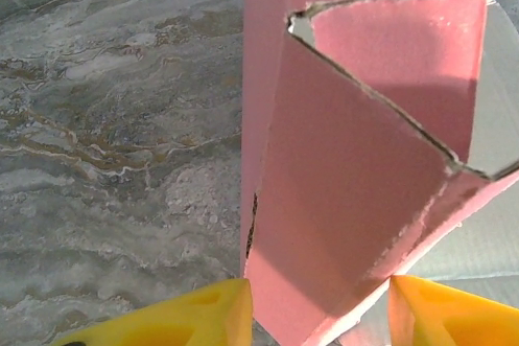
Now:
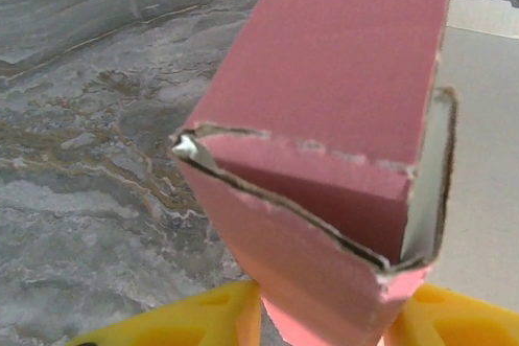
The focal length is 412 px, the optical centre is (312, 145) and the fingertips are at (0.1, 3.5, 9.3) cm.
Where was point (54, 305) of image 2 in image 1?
[8, 274]
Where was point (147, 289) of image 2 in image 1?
[100, 238]
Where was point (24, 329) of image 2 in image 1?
out of view
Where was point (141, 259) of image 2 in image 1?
[87, 216]
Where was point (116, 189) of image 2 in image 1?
[45, 163]
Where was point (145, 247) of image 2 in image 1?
[89, 205]
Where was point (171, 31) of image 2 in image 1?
[64, 16]
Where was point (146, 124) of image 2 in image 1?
[60, 102]
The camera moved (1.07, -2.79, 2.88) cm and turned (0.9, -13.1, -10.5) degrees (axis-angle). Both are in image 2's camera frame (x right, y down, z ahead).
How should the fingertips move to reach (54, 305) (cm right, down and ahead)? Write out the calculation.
Same point in image 1: (8, 274)
Lens distortion: small
Corrected for the turn = (8, 274) rotated by (-0.9, 13.1, 10.5) degrees = (117, 221)
Disparity in y = 221 - 305 = -84 px
Pixels from centre = 221 - 145 = 76 px
Depth = (focal length * move down - pixels from centre * move ahead) / disparity = (412 * (-2.79) - 76 * 2.88) / (-84) = (-1149.48 - 218.88) / (-84) = -1368.36 / (-84) = 16.3 cm
Right of the camera: about -10.4 cm
Down from the camera: about 6.4 cm
Offset = (right, down, depth) - fingertips = (-10.4, 6.4, 16.3) - (0.1, 3.5, 9.3) = (-10.5, 2.9, 7.0) cm
Between the fingers? no
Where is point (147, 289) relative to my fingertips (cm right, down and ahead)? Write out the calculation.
Same point in image 1: (100, 238)
Lens distortion: small
Corrected for the turn = (100, 238) rotated by (-0.9, 13.1, 10.5) degrees = (195, 208)
Disparity in y = 208 - 289 = -81 px
Pixels from centre = 208 - 145 = 63 px
Depth = (focal length * move down - pixels from centre * move ahead) / disparity = (412 * (-2.79) - 63 * 2.88) / (-81) = (-1149.48 - 181.44) / (-81) = -1330.92 / (-81) = 16.4 cm
Right of the camera = (x - centre x) * depth / focal length = (147 - 312) * 16.4 / 412 = -6.6 cm
Down from the camera = (y - centre y) * depth / focal length = (289 - 145) * 16.4 / 412 = 5.7 cm
Offset = (right, down, depth) - fingertips = (-6.6, 5.7, 16.4) - (0.1, 3.5, 9.3) = (-6.7, 2.2, 7.1) cm
Between the fingers? no
